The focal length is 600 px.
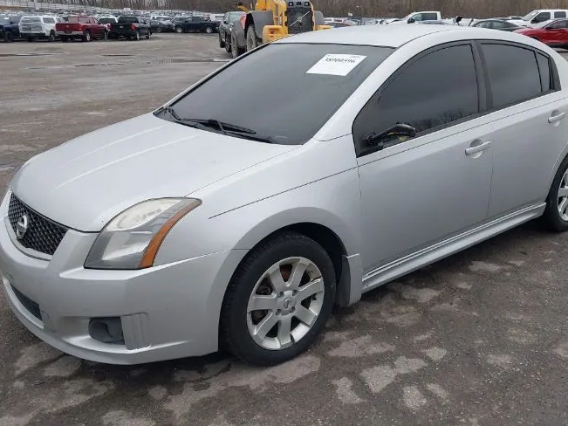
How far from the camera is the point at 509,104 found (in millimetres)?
3983

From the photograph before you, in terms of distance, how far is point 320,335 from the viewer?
3.32 m

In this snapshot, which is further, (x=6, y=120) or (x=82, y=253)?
(x=6, y=120)

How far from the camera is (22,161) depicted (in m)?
7.34

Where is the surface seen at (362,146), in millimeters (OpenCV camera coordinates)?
(425, -361, 3194)

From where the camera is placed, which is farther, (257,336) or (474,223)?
(474,223)

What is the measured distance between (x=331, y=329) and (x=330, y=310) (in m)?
0.21

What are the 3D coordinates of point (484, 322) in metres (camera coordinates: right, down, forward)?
(1.16, 0.63, 3.39)

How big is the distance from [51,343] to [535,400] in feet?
7.46

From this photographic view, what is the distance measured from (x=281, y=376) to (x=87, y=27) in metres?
42.8

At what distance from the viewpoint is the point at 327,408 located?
271 centimetres

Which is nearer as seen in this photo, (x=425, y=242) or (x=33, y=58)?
(x=425, y=242)

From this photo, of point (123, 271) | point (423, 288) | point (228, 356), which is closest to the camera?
point (123, 271)

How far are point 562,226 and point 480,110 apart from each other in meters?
1.45

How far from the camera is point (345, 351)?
316 centimetres

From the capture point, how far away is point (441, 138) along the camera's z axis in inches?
139

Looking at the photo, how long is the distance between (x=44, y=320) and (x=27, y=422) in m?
0.44

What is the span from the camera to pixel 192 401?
9.20 feet

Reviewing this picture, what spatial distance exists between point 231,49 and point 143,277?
24.6 metres

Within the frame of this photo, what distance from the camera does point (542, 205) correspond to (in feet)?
14.4

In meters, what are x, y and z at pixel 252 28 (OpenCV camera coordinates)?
(-1.07, -6.32, 20.32)

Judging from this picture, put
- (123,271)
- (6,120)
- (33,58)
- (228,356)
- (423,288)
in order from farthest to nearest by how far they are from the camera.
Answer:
(33,58), (6,120), (423,288), (228,356), (123,271)

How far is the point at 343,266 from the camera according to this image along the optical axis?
3225 mm
